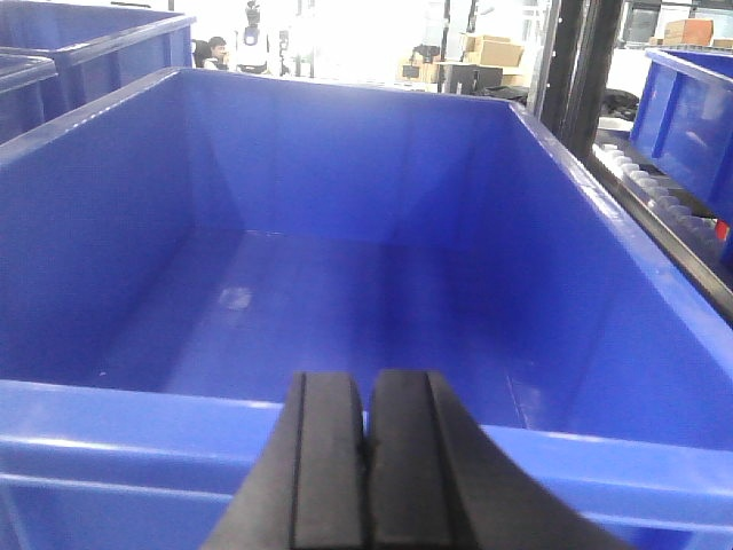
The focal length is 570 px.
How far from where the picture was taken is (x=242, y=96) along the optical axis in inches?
22.01

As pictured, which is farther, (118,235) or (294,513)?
(118,235)

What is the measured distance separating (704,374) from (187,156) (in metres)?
0.496

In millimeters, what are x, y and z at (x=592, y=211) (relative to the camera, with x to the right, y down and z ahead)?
(132, -26, 332)

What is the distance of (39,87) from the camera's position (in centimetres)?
56.4

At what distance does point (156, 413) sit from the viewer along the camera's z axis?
0.150 meters

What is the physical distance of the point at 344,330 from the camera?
47.8 cm

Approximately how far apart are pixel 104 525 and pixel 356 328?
30.8 centimetres

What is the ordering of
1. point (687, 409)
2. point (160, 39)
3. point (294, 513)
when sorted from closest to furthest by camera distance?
point (294, 513) < point (687, 409) < point (160, 39)

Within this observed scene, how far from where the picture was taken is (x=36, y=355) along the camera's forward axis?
0.343 m

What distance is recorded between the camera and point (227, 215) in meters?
0.615

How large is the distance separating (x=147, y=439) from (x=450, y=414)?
0.086 metres

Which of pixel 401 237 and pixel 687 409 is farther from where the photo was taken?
pixel 401 237

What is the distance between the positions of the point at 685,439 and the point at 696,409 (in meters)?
0.013

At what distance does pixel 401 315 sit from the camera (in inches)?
19.87

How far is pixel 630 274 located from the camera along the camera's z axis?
279 mm

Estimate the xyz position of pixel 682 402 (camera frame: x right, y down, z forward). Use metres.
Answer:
(0.124, 0.057, 0.225)

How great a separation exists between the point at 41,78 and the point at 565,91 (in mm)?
720

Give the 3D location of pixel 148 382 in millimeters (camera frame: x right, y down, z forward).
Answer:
(-153, 89, 404)

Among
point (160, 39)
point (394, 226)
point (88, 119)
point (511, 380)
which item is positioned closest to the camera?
point (88, 119)

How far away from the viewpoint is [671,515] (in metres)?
0.151

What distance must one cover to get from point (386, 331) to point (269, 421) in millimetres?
331

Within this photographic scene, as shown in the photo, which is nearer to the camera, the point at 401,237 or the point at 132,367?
the point at 132,367
